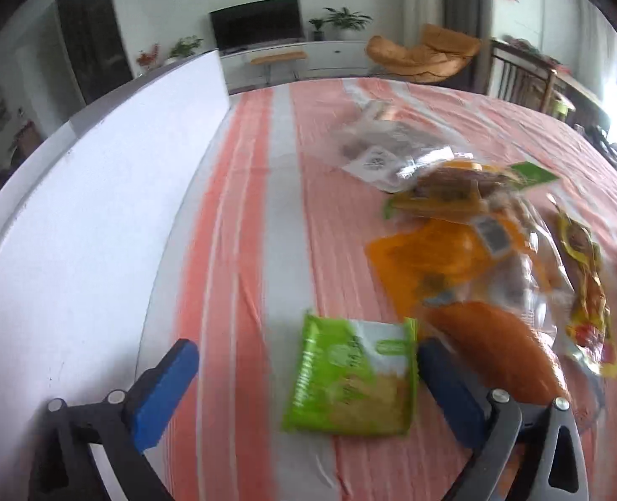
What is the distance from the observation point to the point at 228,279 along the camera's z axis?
0.14m

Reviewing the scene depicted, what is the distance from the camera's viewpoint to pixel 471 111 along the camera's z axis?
30.2 centimetres

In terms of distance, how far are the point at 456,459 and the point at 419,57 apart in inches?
78.49

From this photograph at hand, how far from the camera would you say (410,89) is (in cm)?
34.6

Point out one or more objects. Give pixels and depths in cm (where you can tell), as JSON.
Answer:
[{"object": "small green snack packet", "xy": [351, 387], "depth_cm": 9.1}, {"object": "white box", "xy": [92, 212], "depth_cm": 8.9}, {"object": "orange packet", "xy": [500, 347], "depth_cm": 8.4}, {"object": "yellow-red packet", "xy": [588, 297]}]

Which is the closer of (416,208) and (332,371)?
(332,371)

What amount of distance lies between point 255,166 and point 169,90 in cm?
10.3

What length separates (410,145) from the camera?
0.17 m

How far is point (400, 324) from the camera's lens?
10.7 centimetres

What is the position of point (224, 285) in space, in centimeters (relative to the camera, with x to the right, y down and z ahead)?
(-4.7, 1.9, 13.9)

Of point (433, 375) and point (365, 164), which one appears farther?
point (365, 164)

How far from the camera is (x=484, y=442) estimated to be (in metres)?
0.04

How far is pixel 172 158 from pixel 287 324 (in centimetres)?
15.3

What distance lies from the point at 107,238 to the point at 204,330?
70 mm

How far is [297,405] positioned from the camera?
88 mm

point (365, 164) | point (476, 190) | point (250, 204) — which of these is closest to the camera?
point (476, 190)

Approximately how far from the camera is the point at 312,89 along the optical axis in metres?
0.35

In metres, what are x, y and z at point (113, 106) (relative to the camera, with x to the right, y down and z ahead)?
(-0.110, -0.084, 0.098)
